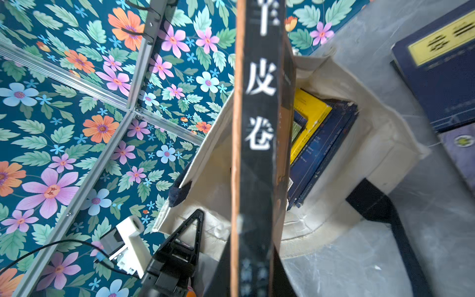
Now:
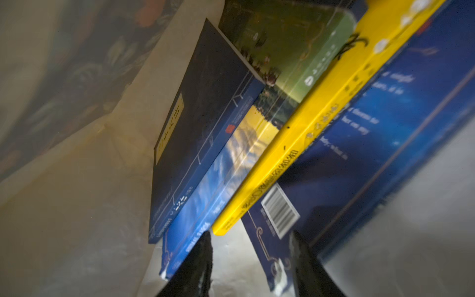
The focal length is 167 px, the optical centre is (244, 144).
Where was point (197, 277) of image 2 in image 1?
on the gripper
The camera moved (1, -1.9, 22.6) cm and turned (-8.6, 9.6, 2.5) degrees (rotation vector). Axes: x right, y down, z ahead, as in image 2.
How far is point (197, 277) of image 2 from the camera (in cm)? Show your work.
Same point in image 1: it moves with the camera, so can't triangulate
Depth by eye ≈ 7.0 cm
